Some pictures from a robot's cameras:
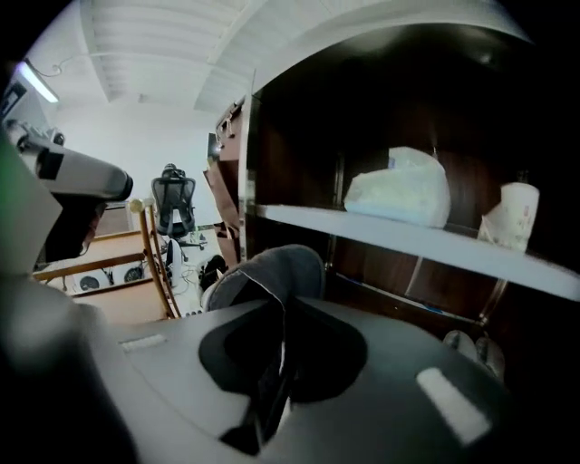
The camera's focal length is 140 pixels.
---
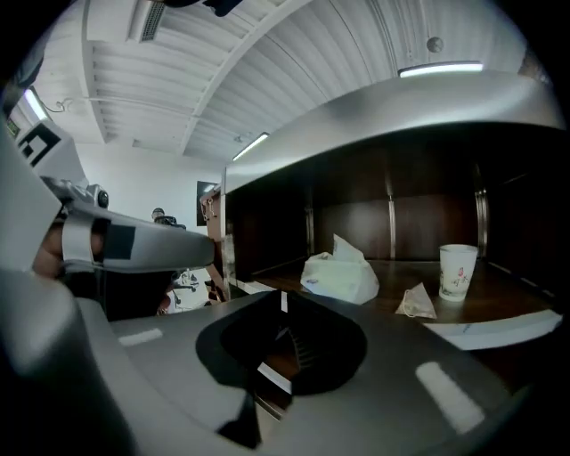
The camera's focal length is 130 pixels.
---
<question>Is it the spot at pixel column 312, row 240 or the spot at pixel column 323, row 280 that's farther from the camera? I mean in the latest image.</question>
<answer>the spot at pixel column 312, row 240</answer>
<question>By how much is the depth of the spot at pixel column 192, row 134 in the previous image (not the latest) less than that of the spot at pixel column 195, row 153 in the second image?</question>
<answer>0.578 m</answer>
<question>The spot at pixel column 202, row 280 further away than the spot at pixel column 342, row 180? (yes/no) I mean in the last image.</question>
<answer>yes</answer>
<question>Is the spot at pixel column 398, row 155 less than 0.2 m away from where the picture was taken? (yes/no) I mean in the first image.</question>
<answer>no</answer>
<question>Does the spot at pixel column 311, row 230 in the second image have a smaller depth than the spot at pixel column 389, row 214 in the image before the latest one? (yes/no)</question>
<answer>no</answer>
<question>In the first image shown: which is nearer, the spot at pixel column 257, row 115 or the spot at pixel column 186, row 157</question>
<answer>the spot at pixel column 257, row 115</answer>
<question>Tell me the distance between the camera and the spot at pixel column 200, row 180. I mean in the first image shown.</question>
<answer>2.482 m</answer>
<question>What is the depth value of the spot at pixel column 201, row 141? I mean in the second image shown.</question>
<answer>2.385 m</answer>
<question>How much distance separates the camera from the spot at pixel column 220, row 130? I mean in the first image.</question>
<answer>0.366 m</answer>
